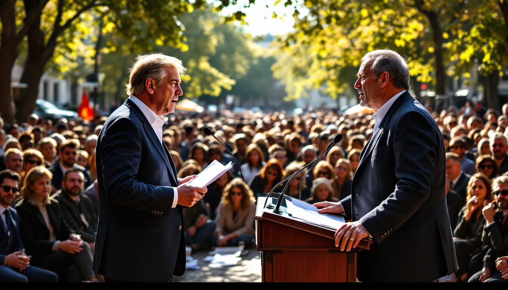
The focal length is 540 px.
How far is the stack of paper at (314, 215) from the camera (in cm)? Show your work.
Edges: (286, 202), (345, 223)
Physical span parallel to the image plane ≈ 36.5 cm
Span in the image = √((345 - 286)² + (223 - 202)²) = 63 px
Depth = focal length × physical span / span in the image = 540 × 36.5 / 63 = 312.9 cm
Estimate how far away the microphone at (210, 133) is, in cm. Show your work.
Edges: (203, 128), (243, 176)
Physical span parallel to the image plane ≈ 39.4 cm
Span in the image = √((243 - 203)² + (176 - 128)²) = 62 px
Depth = focal length × physical span / span in the image = 540 × 39.4 / 62 = 343.2 cm
